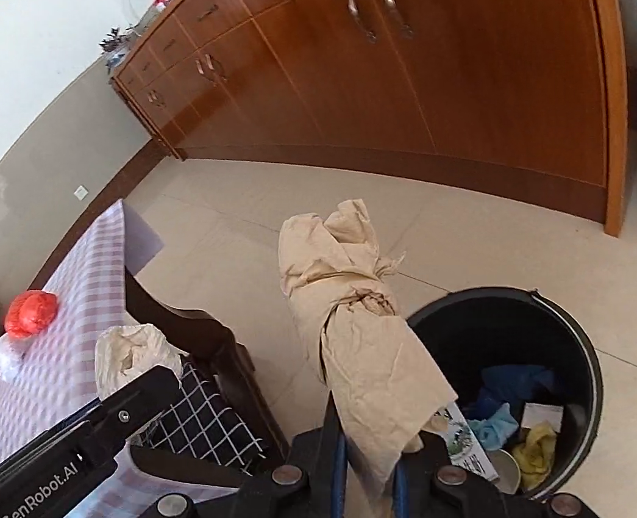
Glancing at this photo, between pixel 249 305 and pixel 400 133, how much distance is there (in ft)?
1.859

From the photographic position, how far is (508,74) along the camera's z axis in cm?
51.1

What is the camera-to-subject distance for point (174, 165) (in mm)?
2311

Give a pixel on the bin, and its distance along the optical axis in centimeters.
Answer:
(580, 348), 27.9 centimeters

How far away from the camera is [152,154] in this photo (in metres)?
2.591

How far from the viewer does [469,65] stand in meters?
0.555

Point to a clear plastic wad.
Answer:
(5,357)

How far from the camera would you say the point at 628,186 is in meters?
0.526

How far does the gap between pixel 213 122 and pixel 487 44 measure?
4.113ft

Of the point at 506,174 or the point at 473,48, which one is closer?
the point at 473,48

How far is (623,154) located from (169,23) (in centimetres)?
133.2

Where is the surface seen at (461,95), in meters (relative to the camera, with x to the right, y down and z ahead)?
(0.256, -0.315, 0.621)

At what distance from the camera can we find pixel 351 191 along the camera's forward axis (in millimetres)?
1057

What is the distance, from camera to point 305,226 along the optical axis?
0.152m

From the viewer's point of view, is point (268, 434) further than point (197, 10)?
No

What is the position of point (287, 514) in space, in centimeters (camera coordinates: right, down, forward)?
(-0.8, 5.4, 6.7)

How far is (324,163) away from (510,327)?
3.041 feet

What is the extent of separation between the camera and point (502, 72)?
0.517 m

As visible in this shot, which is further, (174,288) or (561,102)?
(174,288)
